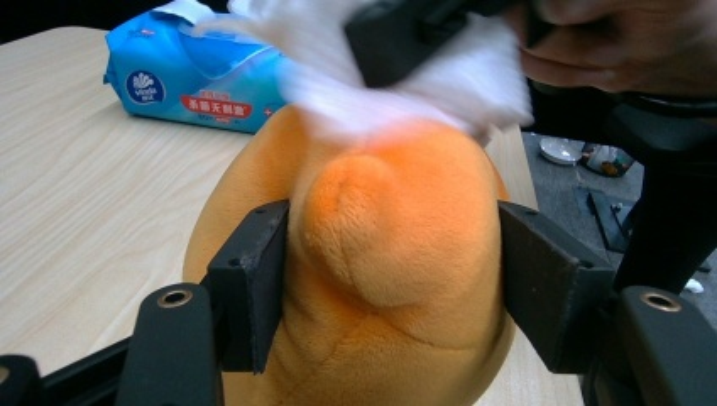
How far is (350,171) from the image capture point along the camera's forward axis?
7.8 centimetres

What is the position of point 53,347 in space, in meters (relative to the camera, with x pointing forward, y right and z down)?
(0.171, -0.143, 0.068)

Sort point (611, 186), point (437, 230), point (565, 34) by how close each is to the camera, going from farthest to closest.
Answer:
point (611, 186)
point (565, 34)
point (437, 230)

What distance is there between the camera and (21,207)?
0.774 feet

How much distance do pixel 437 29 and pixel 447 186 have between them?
5.2 cm

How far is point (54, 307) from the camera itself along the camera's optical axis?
186 mm

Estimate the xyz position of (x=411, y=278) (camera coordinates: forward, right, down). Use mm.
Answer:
(75, 11, 15)

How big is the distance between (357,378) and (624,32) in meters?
0.18

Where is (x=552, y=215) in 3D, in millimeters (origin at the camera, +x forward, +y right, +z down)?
(1279, 677, 43)

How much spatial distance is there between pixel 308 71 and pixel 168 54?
246mm

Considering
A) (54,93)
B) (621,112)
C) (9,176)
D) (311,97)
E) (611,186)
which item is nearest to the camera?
(311,97)

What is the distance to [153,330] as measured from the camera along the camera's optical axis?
56 mm

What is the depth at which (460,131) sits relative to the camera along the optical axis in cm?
11.3

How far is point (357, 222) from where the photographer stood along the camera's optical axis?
74 millimetres

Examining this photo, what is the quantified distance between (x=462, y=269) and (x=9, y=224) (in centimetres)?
28.0

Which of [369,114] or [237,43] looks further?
[237,43]

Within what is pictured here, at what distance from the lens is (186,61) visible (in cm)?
28.8

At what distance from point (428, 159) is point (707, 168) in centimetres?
31.5

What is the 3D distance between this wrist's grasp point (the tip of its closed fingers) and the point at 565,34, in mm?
117

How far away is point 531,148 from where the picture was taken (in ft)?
5.29

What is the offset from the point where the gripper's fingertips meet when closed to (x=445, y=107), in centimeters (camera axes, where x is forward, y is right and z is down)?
(0.3, 1.7, -3.2)

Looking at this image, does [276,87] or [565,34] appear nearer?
[565,34]

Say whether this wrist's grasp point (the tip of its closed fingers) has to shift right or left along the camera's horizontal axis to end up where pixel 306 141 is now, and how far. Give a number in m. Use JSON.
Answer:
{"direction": "left", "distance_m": 0.023}

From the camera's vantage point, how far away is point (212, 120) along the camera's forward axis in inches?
12.23

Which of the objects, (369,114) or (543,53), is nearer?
(369,114)

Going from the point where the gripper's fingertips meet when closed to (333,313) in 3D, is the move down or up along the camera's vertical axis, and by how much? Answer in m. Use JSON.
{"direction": "down", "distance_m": 0.022}

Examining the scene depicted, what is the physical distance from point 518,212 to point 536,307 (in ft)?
0.08
